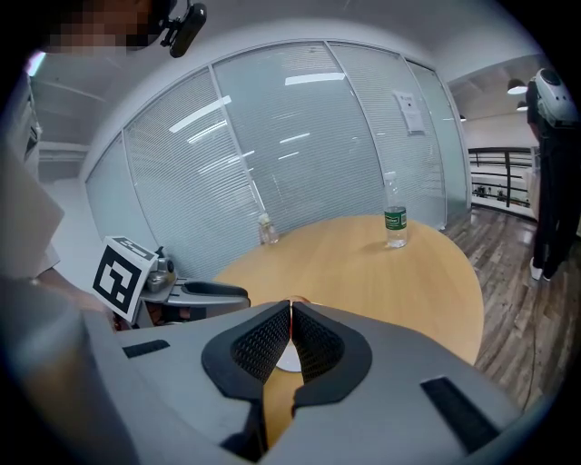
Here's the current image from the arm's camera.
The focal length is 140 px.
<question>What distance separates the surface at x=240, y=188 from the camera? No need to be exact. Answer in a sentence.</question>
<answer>From the viewpoint of this photo, the surface at x=240, y=188 is 93 cm away.</answer>
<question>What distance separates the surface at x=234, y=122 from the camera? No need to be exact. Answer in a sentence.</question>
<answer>From the viewpoint of this photo, the surface at x=234, y=122 is 80 cm away.</answer>
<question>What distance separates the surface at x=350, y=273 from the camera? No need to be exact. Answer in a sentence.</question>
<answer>From the viewpoint of this photo, the surface at x=350, y=273 is 35 cm away.</answer>
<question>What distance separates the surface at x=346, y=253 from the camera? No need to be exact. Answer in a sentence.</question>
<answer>From the viewpoint of this photo, the surface at x=346, y=253 is 45 cm away.</answer>
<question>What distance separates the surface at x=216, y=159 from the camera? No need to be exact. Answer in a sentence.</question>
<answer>From the viewpoint of this photo, the surface at x=216, y=159 is 86 cm away.</answer>
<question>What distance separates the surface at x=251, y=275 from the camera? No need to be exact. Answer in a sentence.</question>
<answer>From the viewpoint of this photo, the surface at x=251, y=275 is 55 cm away.</answer>
